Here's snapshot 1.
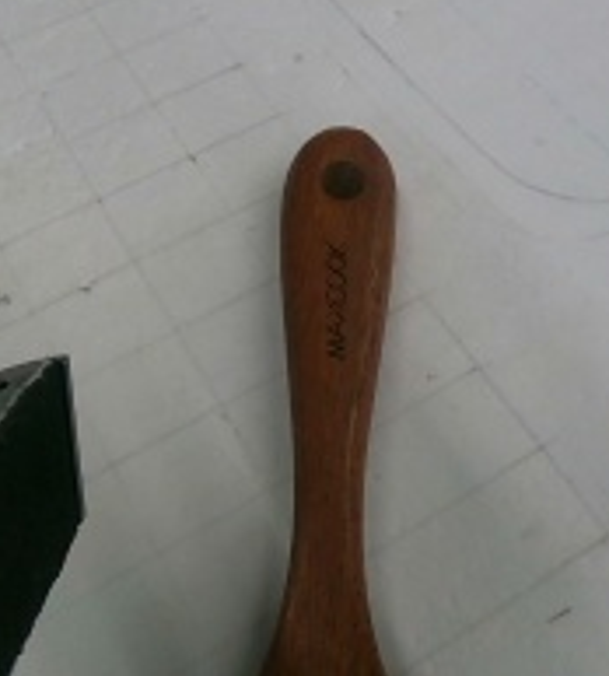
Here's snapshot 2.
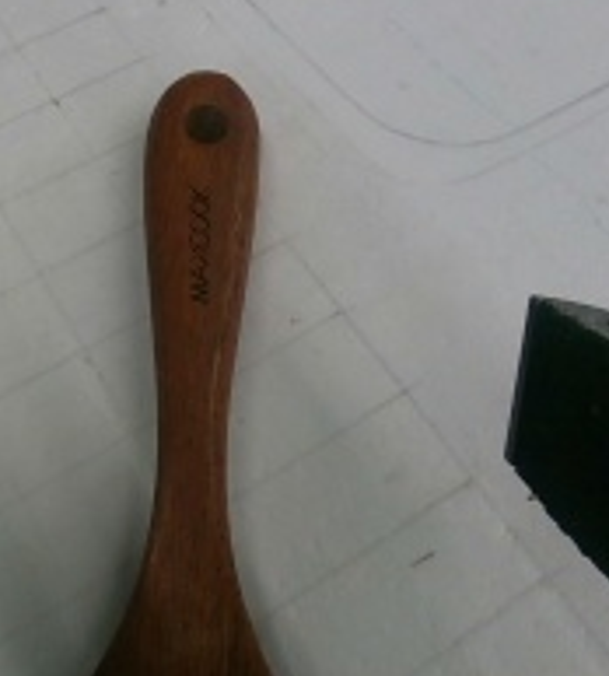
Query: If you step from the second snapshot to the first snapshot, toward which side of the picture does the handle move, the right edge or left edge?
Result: right edge
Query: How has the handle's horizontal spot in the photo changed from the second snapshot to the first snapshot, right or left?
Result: right
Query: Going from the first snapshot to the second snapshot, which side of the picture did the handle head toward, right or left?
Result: left
